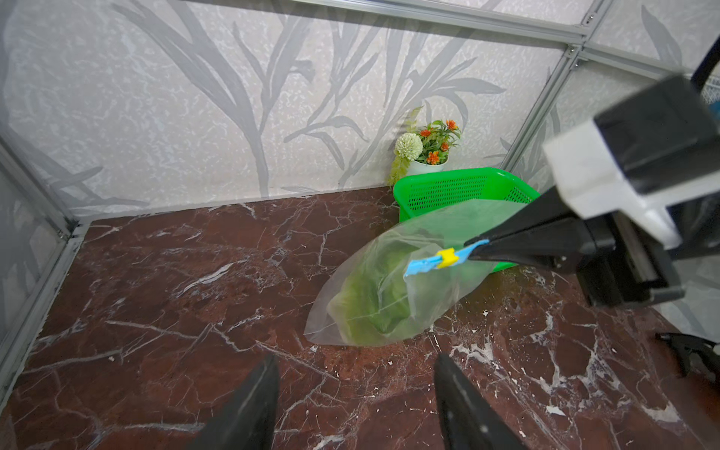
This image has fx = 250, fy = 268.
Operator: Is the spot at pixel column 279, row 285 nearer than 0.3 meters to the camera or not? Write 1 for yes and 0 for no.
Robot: 0
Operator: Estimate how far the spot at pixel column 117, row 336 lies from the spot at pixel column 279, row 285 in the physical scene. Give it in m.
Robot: 0.236 meters
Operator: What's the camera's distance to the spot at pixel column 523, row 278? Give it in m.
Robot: 0.565 meters
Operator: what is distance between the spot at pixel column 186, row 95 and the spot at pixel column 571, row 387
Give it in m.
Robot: 0.819 meters
